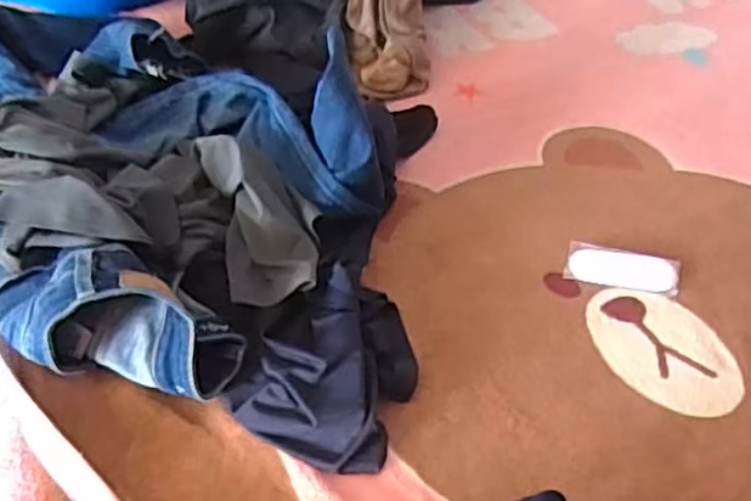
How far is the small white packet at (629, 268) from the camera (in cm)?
73.8
